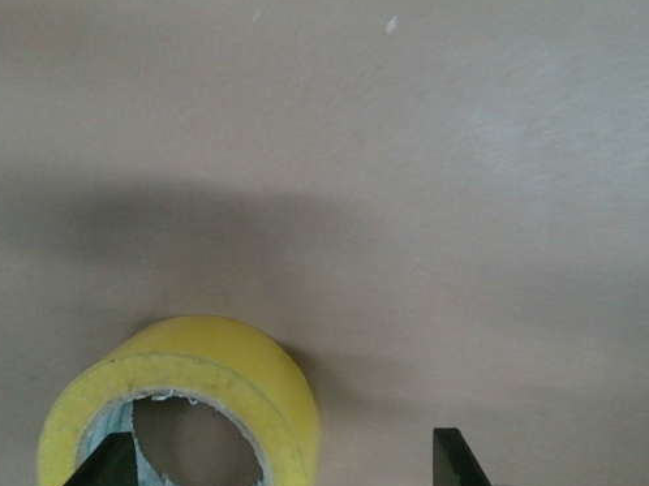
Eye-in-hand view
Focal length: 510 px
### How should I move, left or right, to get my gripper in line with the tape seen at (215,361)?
Left

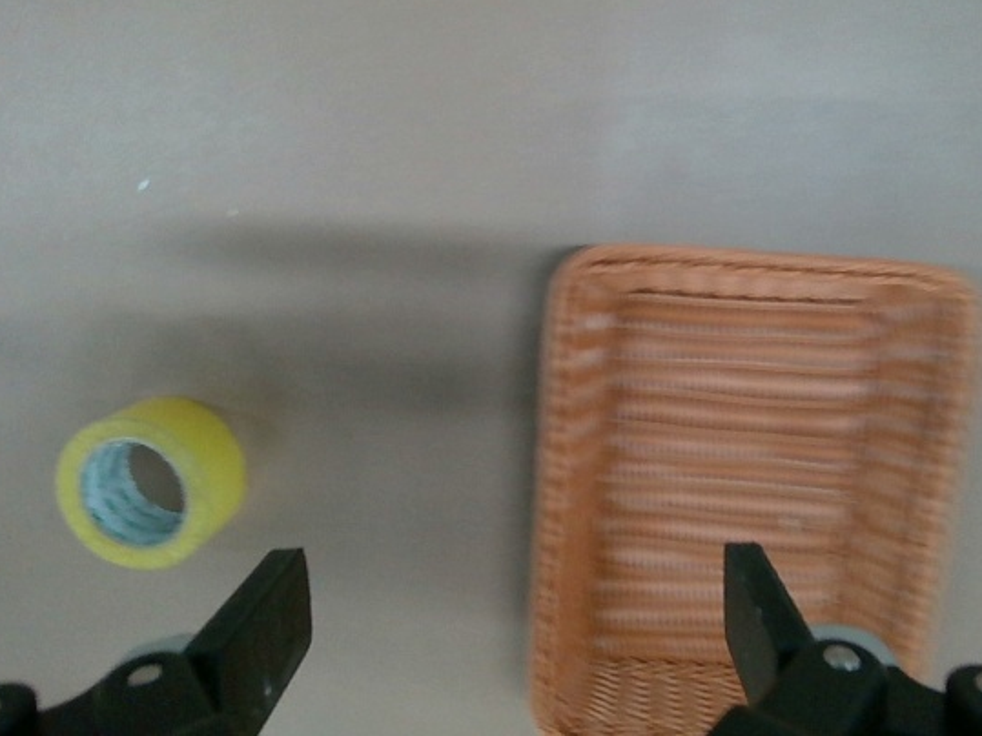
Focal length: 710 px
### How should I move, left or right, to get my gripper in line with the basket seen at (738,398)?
Right

